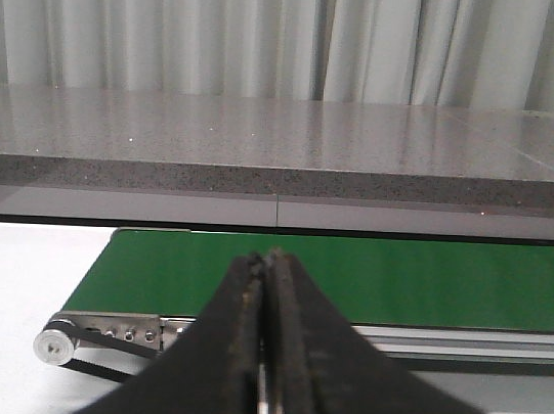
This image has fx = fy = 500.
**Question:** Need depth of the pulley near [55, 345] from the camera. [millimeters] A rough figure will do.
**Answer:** About 348 mm.

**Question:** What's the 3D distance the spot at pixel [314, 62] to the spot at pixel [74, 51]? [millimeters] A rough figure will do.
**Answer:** About 603 mm.

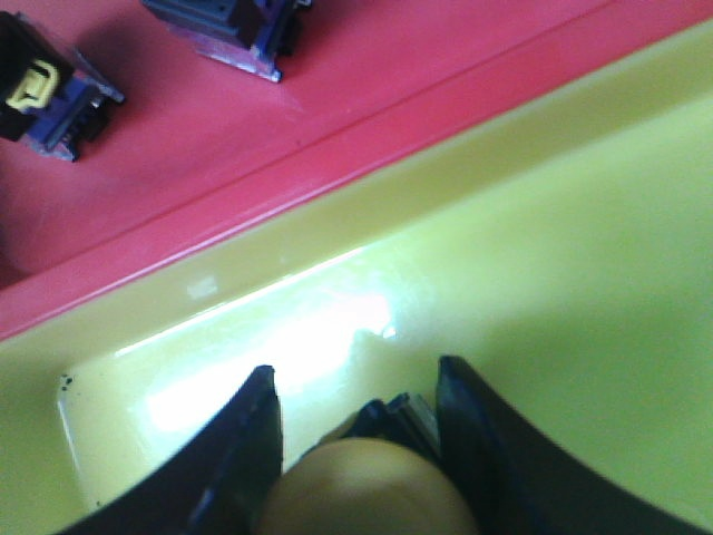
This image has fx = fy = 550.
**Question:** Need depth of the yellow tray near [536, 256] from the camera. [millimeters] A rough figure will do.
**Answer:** About 166 mm.

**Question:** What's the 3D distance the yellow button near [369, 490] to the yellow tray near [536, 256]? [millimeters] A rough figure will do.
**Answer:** About 98 mm.

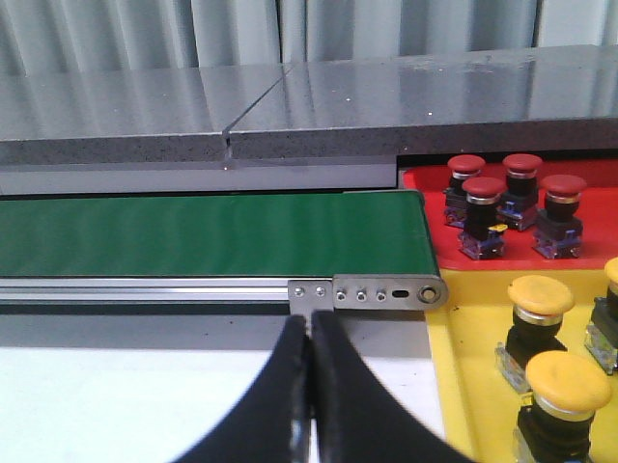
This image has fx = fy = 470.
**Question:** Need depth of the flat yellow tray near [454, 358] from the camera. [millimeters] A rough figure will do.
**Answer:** About 322 mm.

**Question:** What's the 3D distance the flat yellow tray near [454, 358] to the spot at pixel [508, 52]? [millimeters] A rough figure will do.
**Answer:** About 914 mm.

